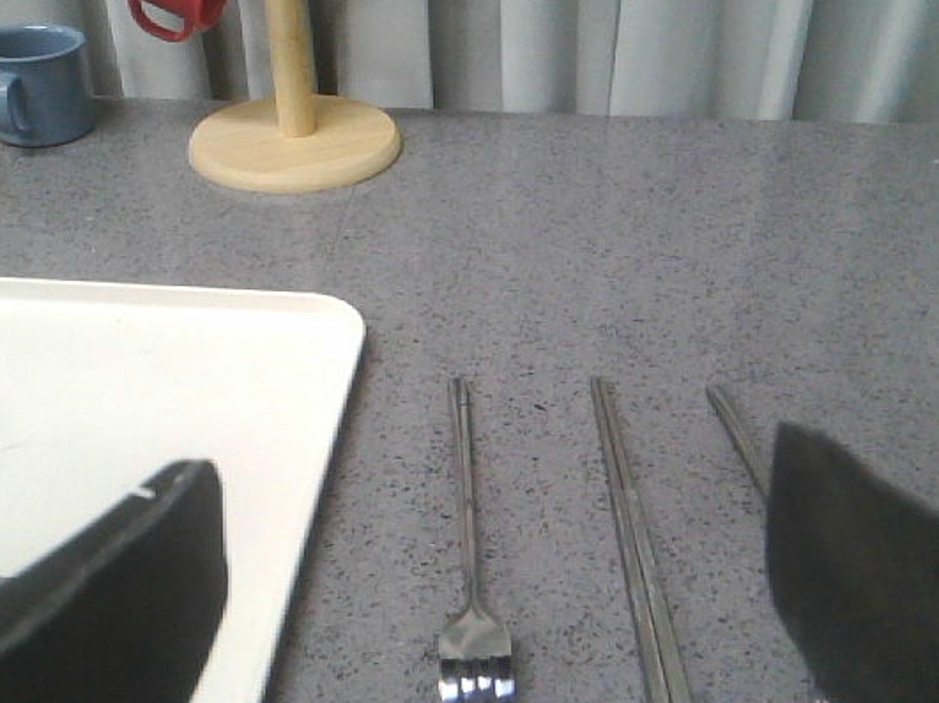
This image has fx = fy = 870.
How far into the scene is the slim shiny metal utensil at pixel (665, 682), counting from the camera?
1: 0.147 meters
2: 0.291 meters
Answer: 2
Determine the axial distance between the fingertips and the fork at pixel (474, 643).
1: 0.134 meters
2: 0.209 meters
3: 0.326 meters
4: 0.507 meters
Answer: 1
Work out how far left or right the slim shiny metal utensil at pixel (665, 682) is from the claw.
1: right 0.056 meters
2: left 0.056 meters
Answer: 1
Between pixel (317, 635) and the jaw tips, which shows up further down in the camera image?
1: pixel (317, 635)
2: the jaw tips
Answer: 1
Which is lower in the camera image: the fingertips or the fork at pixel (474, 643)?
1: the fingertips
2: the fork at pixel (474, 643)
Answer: 2
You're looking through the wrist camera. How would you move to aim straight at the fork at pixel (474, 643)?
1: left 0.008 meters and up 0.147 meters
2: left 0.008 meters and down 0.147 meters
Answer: 2
